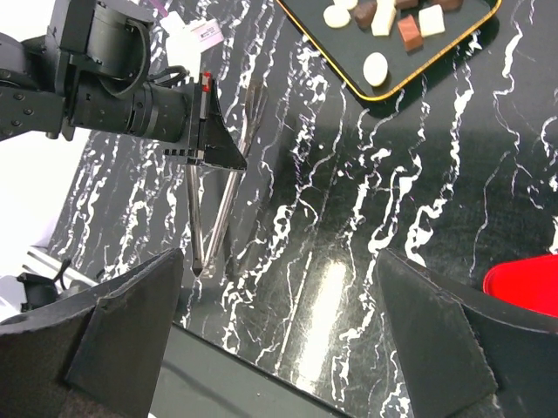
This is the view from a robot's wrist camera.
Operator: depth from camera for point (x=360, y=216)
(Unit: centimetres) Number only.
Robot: 40.0
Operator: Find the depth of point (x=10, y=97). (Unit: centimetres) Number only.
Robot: 25.3
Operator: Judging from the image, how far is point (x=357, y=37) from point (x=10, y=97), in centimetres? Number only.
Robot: 39.7
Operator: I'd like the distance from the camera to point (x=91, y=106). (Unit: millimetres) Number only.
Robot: 300
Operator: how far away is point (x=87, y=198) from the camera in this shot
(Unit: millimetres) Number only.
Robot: 683
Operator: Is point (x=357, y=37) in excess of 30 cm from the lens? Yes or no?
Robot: yes
